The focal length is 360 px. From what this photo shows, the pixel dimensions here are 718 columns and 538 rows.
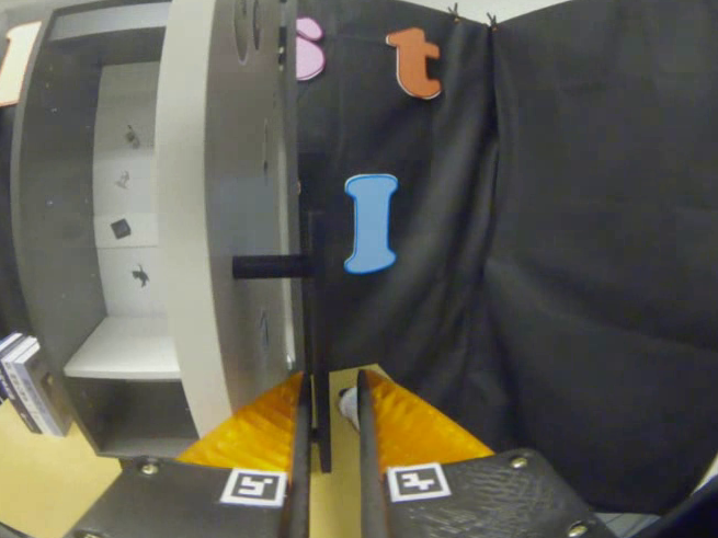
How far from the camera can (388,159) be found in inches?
39.49

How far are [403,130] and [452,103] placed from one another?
0.23 metres

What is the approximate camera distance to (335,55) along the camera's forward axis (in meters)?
0.86

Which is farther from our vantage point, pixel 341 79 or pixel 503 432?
pixel 503 432

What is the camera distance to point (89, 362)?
0.43 metres

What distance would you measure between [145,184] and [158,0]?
1.407ft

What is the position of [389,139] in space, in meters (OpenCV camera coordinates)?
(0.095, -0.432, 0.988)

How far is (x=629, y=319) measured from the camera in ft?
2.49

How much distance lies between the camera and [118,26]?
300 millimetres

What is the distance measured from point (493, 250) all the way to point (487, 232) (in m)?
0.08

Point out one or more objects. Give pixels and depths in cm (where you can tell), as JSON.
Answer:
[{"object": "counter", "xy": [24, 480]}, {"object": "slim black vertical bar handle", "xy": [315, 320]}, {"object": "tall white wooden cabinet", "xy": [84, 190], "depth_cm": 53.2}]

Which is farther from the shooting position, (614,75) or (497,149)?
(497,149)

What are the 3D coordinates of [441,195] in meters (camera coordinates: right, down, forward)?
(0.264, -0.263, 1.099)

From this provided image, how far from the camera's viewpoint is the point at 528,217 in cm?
107.3

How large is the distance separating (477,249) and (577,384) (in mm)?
633

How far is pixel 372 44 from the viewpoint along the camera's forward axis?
88.6 centimetres

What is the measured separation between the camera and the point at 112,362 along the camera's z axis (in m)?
0.45

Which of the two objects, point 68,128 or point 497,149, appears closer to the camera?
point 68,128
